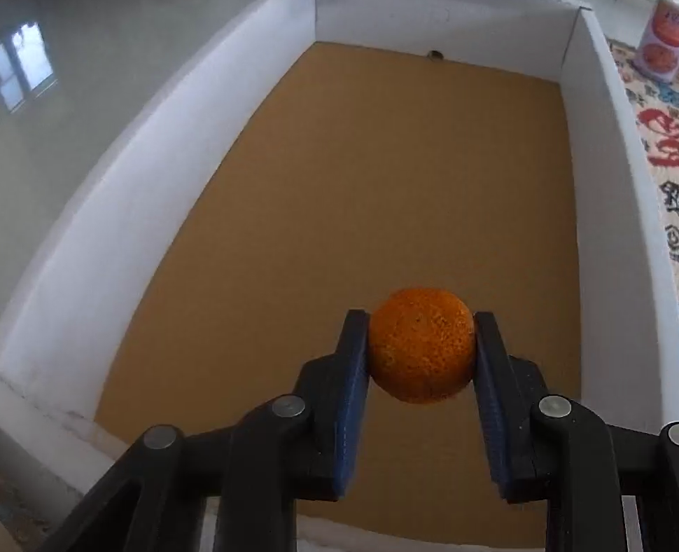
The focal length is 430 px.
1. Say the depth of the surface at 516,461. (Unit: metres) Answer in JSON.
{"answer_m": 0.065}
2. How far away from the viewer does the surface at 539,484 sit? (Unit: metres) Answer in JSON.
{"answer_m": 0.063}
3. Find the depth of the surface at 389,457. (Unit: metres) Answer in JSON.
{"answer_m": 0.212}
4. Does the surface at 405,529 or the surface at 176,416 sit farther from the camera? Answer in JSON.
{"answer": "surface at 176,416"}
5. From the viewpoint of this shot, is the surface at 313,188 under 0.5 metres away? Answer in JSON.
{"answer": true}
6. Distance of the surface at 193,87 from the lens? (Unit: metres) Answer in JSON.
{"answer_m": 0.255}
